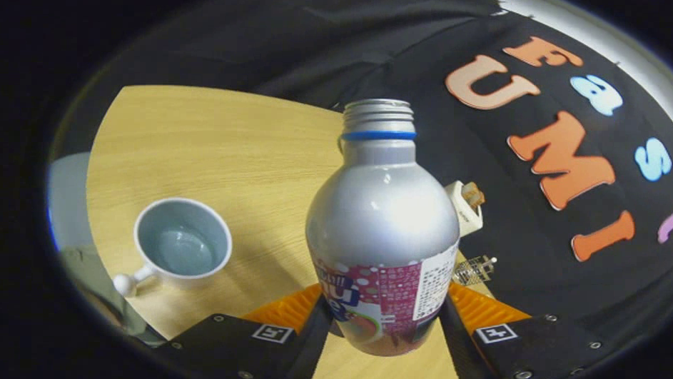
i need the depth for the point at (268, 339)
approx. 66 millimeters
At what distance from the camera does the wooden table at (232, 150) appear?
approx. 363 millimeters
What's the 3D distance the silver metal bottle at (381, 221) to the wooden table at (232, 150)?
approx. 358 millimeters
